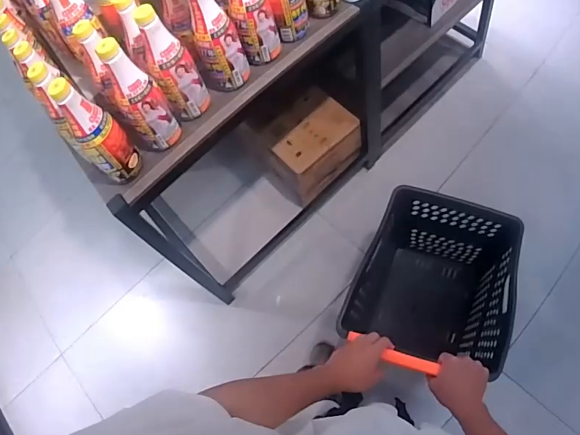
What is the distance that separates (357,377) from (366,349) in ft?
0.180

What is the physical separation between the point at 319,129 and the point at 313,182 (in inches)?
7.31

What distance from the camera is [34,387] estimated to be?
164.6 cm

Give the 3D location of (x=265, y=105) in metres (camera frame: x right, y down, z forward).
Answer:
(-0.089, -0.397, 1.580)

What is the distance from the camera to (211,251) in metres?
1.739

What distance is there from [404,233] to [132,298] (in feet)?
3.597

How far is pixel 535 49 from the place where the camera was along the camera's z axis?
1.789 metres

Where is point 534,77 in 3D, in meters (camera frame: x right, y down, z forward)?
(1.092, -0.598, 1.737)

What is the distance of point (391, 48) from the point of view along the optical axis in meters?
1.423

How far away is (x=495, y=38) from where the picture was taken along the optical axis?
1.864 metres

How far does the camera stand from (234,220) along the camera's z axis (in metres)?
1.782

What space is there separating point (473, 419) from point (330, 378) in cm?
22.5

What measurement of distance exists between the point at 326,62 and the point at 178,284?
101.3 centimetres

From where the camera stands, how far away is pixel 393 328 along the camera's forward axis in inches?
55.28

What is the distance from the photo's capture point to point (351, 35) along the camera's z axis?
124.6 cm

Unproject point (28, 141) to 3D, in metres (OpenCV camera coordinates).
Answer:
(-1.446, -0.380, 2.173)

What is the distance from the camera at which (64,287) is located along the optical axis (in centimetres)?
189.0
